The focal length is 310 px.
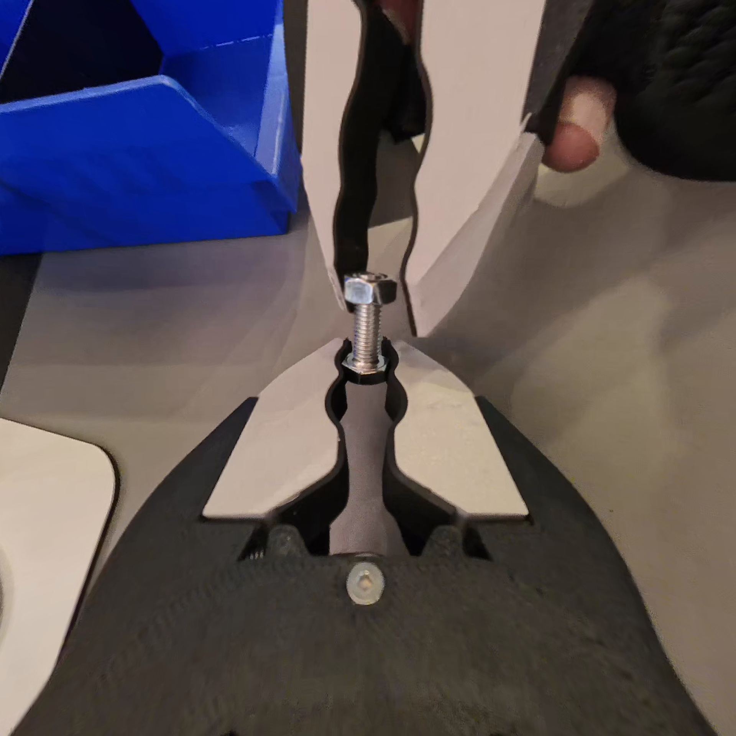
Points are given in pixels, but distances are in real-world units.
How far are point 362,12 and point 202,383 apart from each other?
0.184 metres

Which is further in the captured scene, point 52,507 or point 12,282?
point 12,282

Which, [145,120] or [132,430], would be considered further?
[132,430]

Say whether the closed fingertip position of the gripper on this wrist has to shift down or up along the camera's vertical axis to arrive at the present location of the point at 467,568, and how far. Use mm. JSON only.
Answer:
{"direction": "down", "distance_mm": 44}

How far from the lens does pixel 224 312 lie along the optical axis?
8.00 inches

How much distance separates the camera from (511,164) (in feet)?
0.224

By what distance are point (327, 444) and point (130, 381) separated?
19.4 cm

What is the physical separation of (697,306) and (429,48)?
17.7 centimetres

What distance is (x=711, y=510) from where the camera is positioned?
13.5cm

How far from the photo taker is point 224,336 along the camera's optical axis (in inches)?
7.84

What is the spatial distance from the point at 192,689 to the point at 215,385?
0.172 metres

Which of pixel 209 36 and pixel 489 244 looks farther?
pixel 209 36

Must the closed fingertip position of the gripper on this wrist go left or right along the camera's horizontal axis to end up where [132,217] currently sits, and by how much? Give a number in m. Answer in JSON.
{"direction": "left", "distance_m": 0.146}

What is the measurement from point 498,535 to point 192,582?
55 millimetres

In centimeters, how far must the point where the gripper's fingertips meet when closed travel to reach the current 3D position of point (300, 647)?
11.2

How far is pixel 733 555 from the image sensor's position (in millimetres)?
130

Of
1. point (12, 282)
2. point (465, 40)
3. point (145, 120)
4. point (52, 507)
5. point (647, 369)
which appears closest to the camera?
point (465, 40)

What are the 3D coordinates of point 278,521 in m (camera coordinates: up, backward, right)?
(-0.031, -0.063, -0.018)

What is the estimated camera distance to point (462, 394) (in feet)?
0.309

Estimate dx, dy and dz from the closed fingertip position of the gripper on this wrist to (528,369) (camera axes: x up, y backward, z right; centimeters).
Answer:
(-1.1, -2.0, 8.5)

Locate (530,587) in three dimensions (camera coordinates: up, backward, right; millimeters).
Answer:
(-34, -49, 26)

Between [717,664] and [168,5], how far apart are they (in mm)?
507

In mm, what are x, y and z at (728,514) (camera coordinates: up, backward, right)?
(-63, -134, 156)

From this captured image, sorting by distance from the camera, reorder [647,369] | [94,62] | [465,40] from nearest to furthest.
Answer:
[465,40], [647,369], [94,62]

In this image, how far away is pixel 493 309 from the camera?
0.567 feet

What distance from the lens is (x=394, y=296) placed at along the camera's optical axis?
0.100m

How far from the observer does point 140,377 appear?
203 mm
